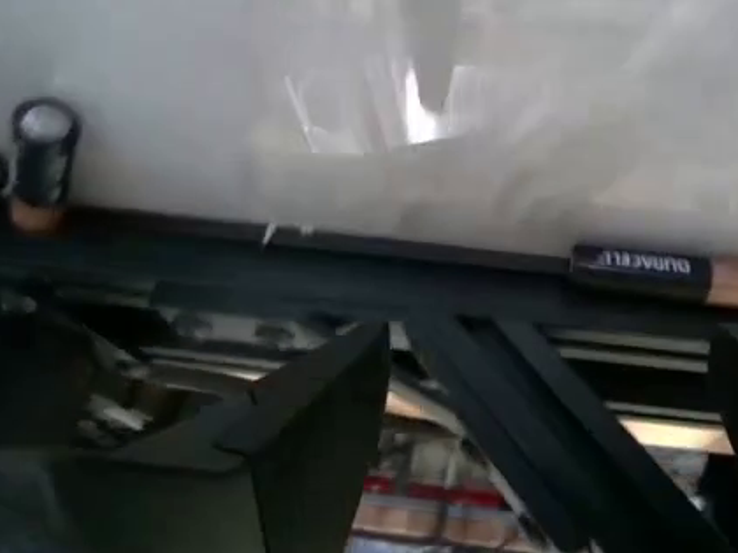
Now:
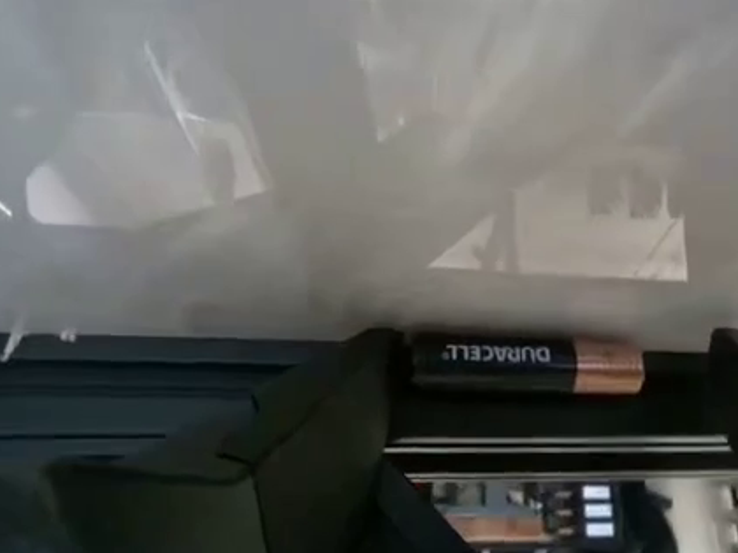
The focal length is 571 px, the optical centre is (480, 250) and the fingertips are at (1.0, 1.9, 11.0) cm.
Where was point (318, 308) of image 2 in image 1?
[503, 222]
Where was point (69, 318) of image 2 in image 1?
[311, 219]
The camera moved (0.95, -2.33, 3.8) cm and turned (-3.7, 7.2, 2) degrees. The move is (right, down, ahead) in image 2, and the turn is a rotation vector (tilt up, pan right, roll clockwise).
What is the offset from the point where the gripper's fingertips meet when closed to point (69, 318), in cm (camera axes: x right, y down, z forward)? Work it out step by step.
In image 1: (311, 219)
Lens distortion: small
Without the rotation = (311, 219) rotated by (3.7, -7.2, -2) degrees = (227, 187)
Parallax in x = 227 - 69 = 158 px
Pixels from centre = 227 - 480 = -253 px
Depth = (focal length * move right - pixels from centre * move ahead) / parallax = (571 * 0.95 - (-253) * 3.8) / 158 = (542.45 - (-961.4)) / 158 = 1503.85 / 158 = 9.5 cm
Right of the camera = (x - centre x) * depth / focal length = (69 - 480) * 9.5 / 571 = -6.8 cm
Down from the camera = (y - centre y) * depth / focal length = (318 - 250) * 9.5 / 571 = 1.1 cm
From the fingertips = (right, down, depth) - fingertips = (-6.8, 1.1, 9.5) - (1.0, 1.9, 11.0) = (-7.8, -0.8, -1.5) cm
Would closing now pinch that exact spot? no
